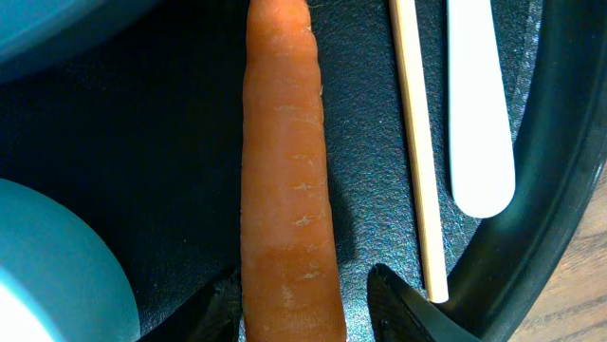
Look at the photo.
How big is the sideways gap from the hand to the thin wooden chopstick at (403, 14), and which way, in mm? Return JSON. Positive means right.

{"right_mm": 31}

How far does the TCP still need to travel forward to reach the level of the thin wooden chopstick at (403, 14), in mm? Return JSON.

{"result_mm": 35}

Check whether the orange carrot at (291, 299) sits less than 10 millimetres away from the jaw tips. Return JSON.

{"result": false}

